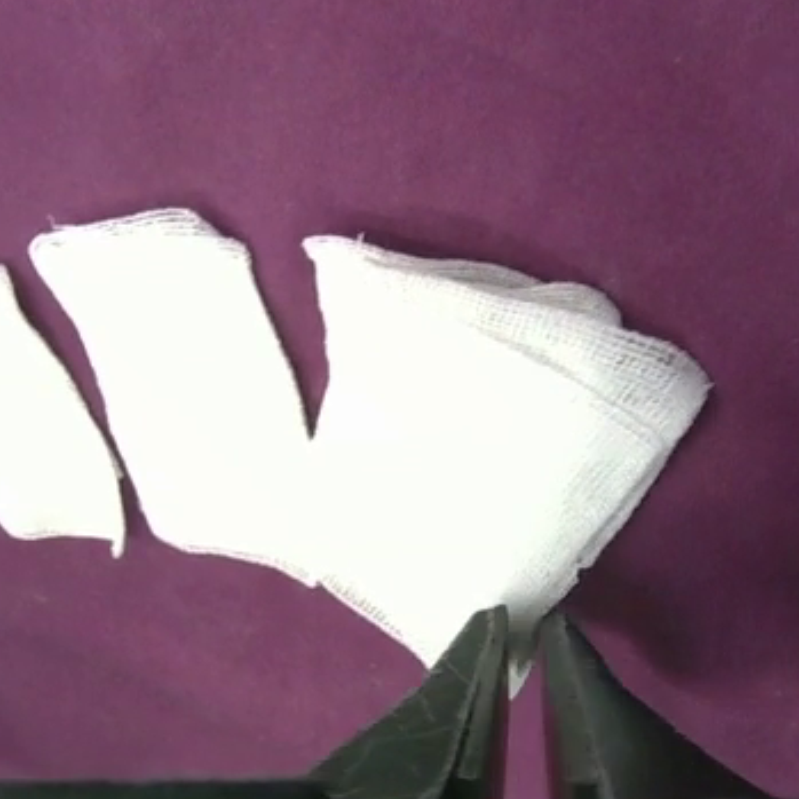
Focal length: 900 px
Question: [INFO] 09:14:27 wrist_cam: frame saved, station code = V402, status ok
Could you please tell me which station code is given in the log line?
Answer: The station code is V402.

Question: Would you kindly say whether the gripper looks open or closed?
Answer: Nearly closed

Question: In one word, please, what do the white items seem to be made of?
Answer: Gauze

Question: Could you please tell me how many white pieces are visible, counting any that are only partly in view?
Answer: There are three white pieces in view.

